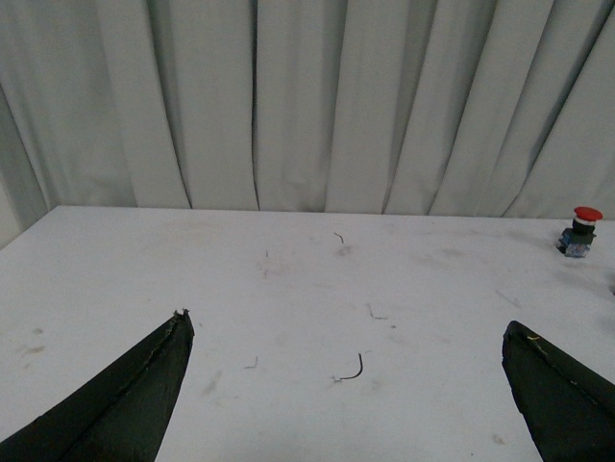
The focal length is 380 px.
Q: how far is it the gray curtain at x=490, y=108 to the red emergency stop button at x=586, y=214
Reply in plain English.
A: Around 8.7in, point to point.
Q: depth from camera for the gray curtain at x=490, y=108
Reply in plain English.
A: Somewhere near 22.4in.
